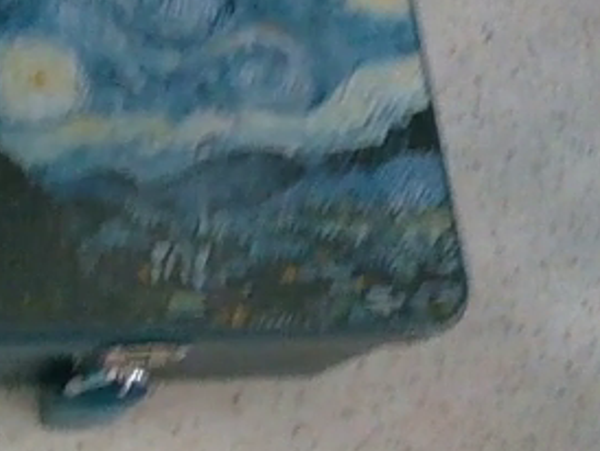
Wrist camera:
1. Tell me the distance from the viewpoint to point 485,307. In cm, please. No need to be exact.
Point 485,307 appears at a camera distance of 32 centimeters.
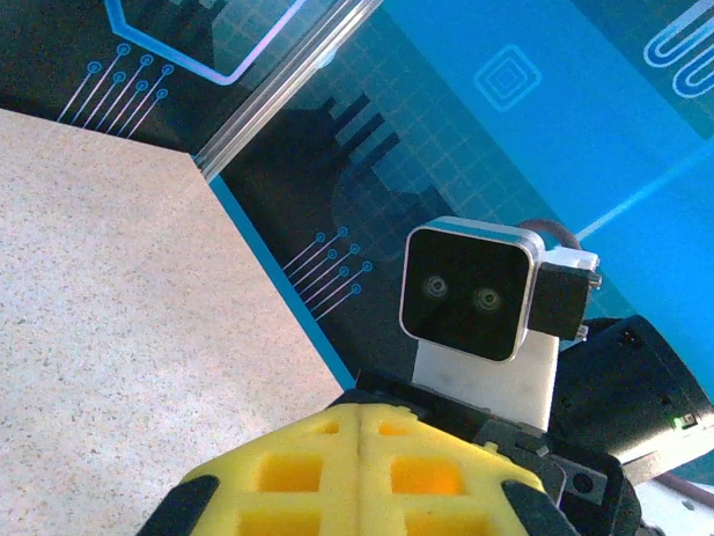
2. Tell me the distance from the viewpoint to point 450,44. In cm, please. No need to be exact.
Point 450,44 appears at a camera distance of 68 centimeters.
